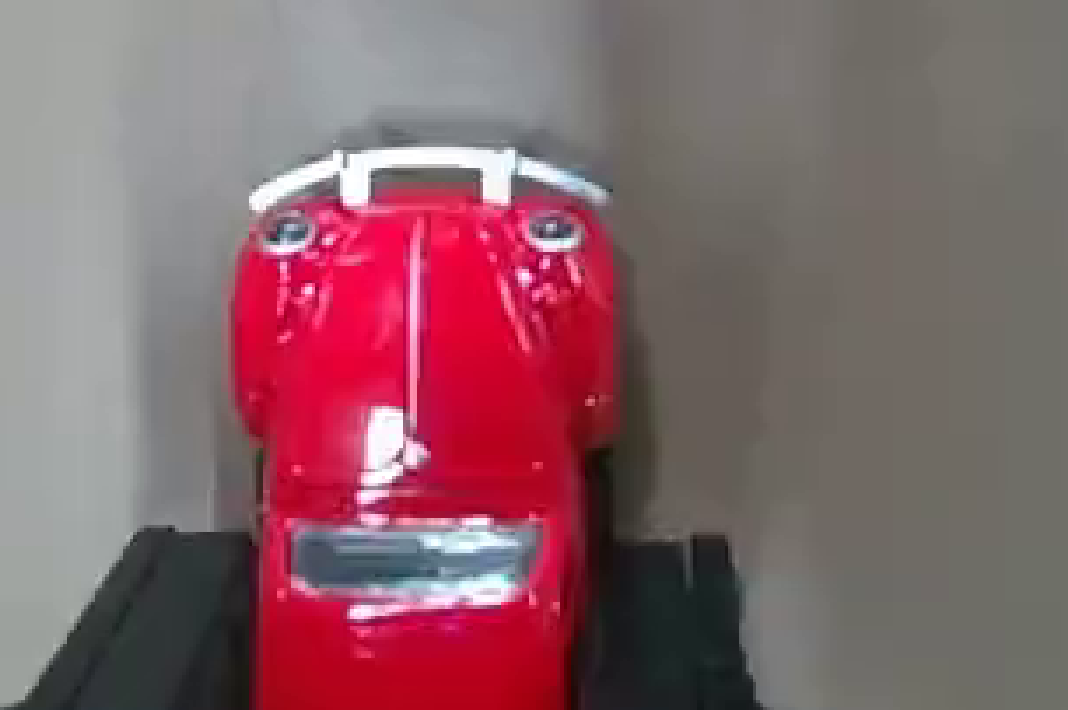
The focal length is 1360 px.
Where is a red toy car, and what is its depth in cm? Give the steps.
Position in the image: (425, 292)
Edge pixels: (260, 568), (586, 568)
Apparent size = 586 − 260 = 326 px
True size ≈ 3.1 cm
Distance = focal length × true size ÷ apparent size = 1360 × 3.1 ÷ 326 = 12.9 cm
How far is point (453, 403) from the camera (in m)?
0.134
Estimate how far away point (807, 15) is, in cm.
16.8
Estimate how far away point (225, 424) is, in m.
0.179
